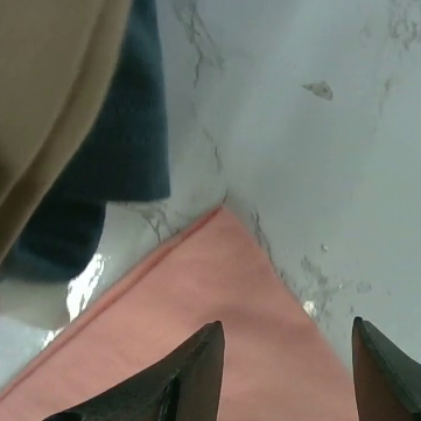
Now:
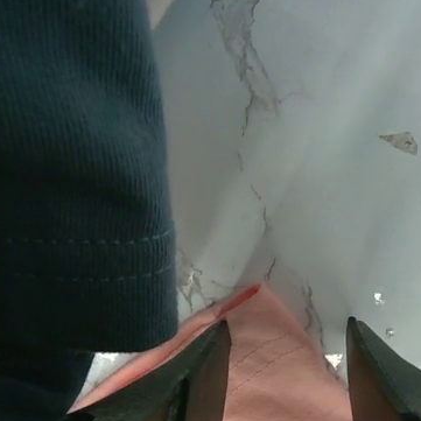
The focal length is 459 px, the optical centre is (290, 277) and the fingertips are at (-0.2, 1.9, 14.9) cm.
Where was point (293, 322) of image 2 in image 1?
[248, 239]
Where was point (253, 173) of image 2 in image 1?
[205, 118]
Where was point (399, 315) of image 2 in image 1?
[330, 237]
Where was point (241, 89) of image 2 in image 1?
[191, 50]
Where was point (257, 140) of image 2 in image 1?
[206, 91]
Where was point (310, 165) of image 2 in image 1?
[251, 111]
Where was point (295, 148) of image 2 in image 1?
[238, 98]
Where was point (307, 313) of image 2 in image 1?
[256, 234]
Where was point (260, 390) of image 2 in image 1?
[224, 301]
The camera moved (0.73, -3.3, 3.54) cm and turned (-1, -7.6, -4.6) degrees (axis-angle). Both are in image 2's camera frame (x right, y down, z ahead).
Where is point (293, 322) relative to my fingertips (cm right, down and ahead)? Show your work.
Same point in image 1: (248, 239)
Lens distortion: small
With the camera's turn undone = (248, 239) rotated by (1, 7.6, 4.6) degrees = (312, 230)
Shift in y = 230 − 322 = -92 px
Pixels from centre = 230 − 277 = -47 px
Depth = (focal length × move down − pixels from centre × move ahead) ÷ shift = (459 × (-3.3) − (-47) × 3.54) ÷ (-92) = (-1514.7 − (-166.38)) ÷ (-92) = -1348.32 ÷ (-92) = 14.7 cm
Right of the camera = (x − centre x) × depth ÷ focal length = (293 − 290) × 14.7 ÷ 459 = 0.1 cm
Down from the camera = (y − centre y) × depth ÷ focal length = (322 − 277) × 14.7 ÷ 459 = 1.4 cm
From the fingertips = (right, down, depth) − fingertips = (0.1, 1.4, 14.7) − (-0.2, 1.9, 14.9) = (0.3, -0.5, -0.2) cm
If I closed now, would that point be between the fingertips? yes
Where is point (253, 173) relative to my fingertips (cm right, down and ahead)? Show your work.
Same point in image 1: (205, 118)
Lens distortion: small
With the camera's turn undone = (205, 118) rotated by (1, 7.6, 4.6) degrees = (280, 107)
Shift in y = 107 − 173 = -66 px
Pixels from centre = 107 − 277 = -170 px
Depth = (focal length × move down − pixels from centre × move ahead) ÷ shift = (459 × (-3.3) − (-170) × 3.54) ÷ (-66) = (-1514.7 − (-601.8)) ÷ (-66) = -912.9 ÷ (-66) = 13.8 cm
Right of the camera = (x − centre x) × depth ÷ focal length = (253 − 290) × 13.8 ÷ 459 = -1.1 cm
Down from the camera = (y − centre y) × depth ÷ focal length = (173 − 277) × 13.8 ÷ 459 = -3.1 cm
From the fingertips = (right, down, depth) − fingertips = (-1.1, -3.1, 13.8) − (-0.2, 1.9, 14.9) = (-0.9, -5.0, -1.1) cm
If I closed now, would that point be between the fingertips? no
